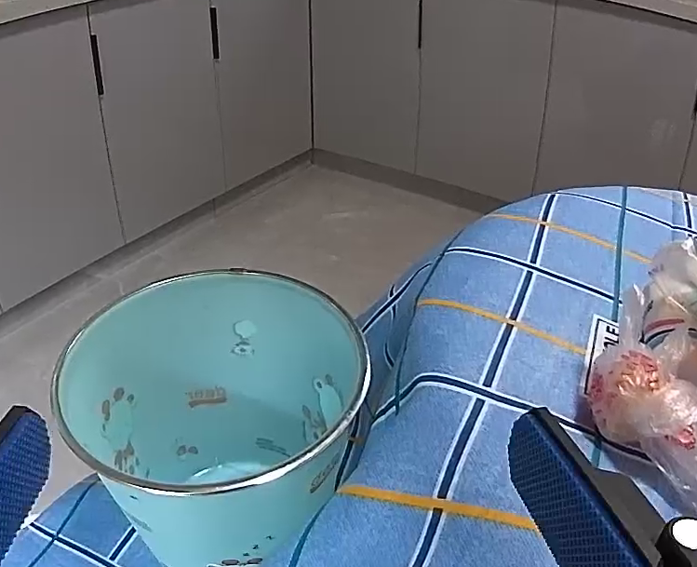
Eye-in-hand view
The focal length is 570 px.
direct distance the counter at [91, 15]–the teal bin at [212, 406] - 1.032 m
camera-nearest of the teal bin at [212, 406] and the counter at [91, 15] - the teal bin
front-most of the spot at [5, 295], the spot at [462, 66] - the spot at [5, 295]
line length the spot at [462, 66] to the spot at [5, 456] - 1.695 m
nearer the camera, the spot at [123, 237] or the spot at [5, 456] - the spot at [5, 456]
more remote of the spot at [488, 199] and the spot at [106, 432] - the spot at [488, 199]
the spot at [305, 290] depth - 0.453 m
